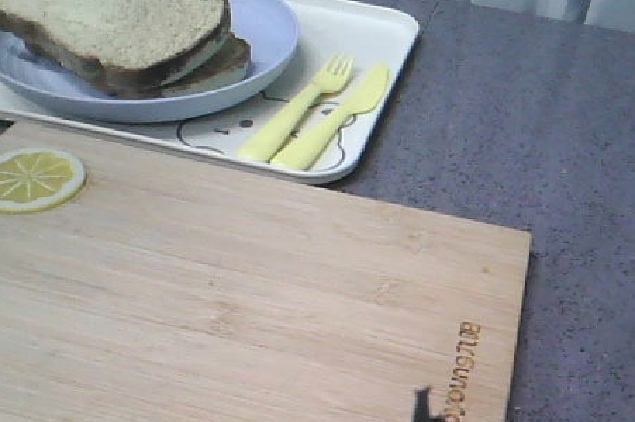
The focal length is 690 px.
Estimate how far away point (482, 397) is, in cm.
32.0
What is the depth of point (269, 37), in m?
0.567
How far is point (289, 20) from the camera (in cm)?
55.2
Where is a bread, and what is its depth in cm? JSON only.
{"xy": [133, 30], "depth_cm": 46.3}
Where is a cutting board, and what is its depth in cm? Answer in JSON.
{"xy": [182, 341], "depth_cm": 32.7}
